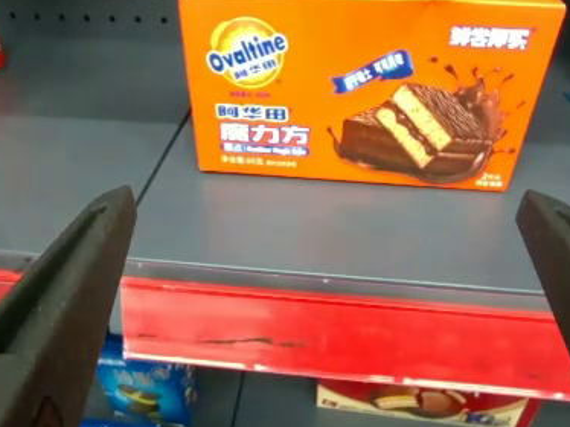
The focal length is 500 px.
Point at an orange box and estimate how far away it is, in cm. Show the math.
Pixel: (366, 77)
Opposite edges: (187, 73), (539, 87)
Span in pixels = sqrt((539 - 187)^2 + (87 - 73)^2) = 352 px
Actual span ≈ 16.5 cm
Depth = focal length * actual span / span in pixels = 500 * 16.5 / 352 = 23.4 cm
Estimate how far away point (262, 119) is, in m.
0.25
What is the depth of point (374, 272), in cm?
22.3
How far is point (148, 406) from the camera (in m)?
0.56
